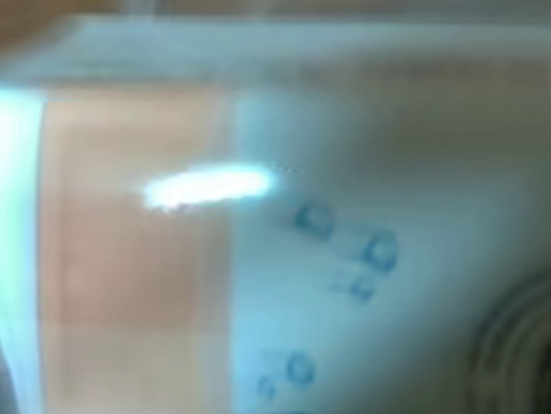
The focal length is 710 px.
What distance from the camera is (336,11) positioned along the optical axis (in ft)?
0.637

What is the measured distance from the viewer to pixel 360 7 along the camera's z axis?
19.1 centimetres

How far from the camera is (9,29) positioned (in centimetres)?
24.1

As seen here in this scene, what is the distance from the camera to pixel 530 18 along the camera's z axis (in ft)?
0.570

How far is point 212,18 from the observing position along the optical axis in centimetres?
21.0

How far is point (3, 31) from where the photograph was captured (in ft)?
0.795

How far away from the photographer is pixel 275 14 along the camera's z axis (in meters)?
0.202

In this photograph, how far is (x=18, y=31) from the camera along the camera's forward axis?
240 millimetres

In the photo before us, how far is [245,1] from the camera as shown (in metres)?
0.206
